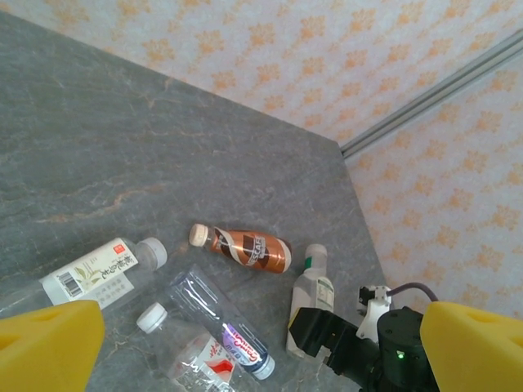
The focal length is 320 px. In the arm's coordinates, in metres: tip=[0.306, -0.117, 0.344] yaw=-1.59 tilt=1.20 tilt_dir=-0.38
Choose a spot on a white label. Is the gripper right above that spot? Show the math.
White label: at (84, 279)
Where the gripper would land: (31, 385)
Error right in the image ~ 0.006 m
Error up in the image ~ 0.089 m
Image right, in the arm's axes = (cos(yaw), sin(yaw)) = (cos(-1.59), sin(-1.59)) = (-0.019, -1.000)
Image up, in the arm's axes = (-sin(yaw), cos(yaw)) = (1.000, -0.019)
Move = error right * image right + error up * image up = 0.006 * (-0.019, -1.000) + 0.089 * (1.000, -0.019) = (0.089, -0.008) m
Goal = tip + move = (0.306, -0.117) + (0.089, -0.008) = (0.395, -0.125) m
Length of the move = sqrt(0.089**2 + (-0.008)**2) = 0.089 m
Lined up (within 0.02 m)? 0.089 >= 0.02, so no
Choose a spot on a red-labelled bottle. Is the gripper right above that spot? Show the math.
Red-labelled bottle: at (260, 251)
Where the gripper would land: (31, 385)
Error right in the image ~ 0.233 m
Error up in the image ~ 0.187 m
Image right, in the arm's axes = (cos(yaw), sin(yaw)) = (cos(-1.59), sin(-1.59)) = (-0.019, -1.000)
Image up, in the arm's axes = (-sin(yaw), cos(yaw)) = (1.000, -0.019)
Move = error right * image right + error up * image up = 0.233 * (-0.019, -1.000) + 0.187 * (1.000, -0.019) = (0.183, -0.237) m
Goal = tip + move = (0.306, -0.117) + (0.183, -0.237) = (0.489, -0.354) m
Length of the move = sqrt(0.183**2 + (-0.237)**2) = 0.299 m
Lined up (within 0.02 m)? 0.299 >= 0.02, so no
